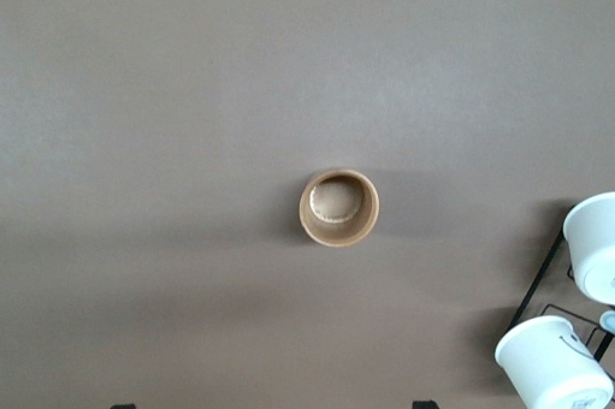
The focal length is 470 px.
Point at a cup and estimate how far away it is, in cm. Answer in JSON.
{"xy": [563, 386], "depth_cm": 46.6}
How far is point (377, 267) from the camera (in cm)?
61.3
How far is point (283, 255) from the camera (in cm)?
61.2
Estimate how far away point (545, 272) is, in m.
0.60
